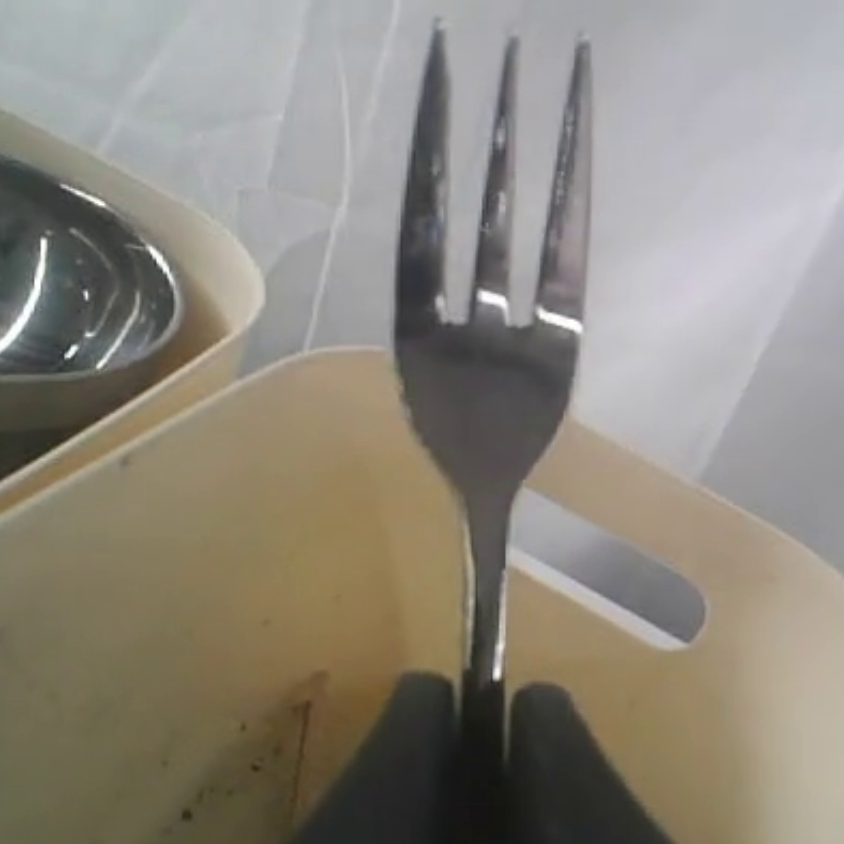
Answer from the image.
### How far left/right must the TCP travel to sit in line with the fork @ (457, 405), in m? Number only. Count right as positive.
-0.003

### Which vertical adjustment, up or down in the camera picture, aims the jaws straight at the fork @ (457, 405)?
up

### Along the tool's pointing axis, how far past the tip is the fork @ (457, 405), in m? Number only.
0.013

